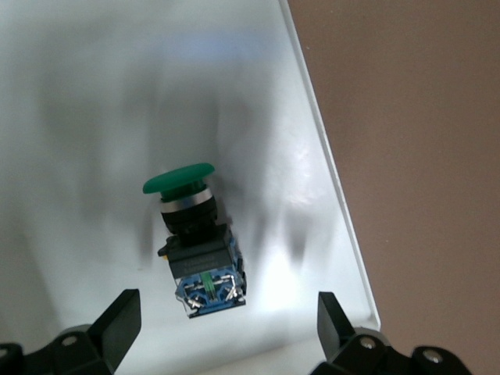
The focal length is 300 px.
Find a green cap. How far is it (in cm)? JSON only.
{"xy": [181, 183], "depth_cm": 15.3}
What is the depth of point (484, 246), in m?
0.265
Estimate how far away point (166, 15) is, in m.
0.178
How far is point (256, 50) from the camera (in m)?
0.179
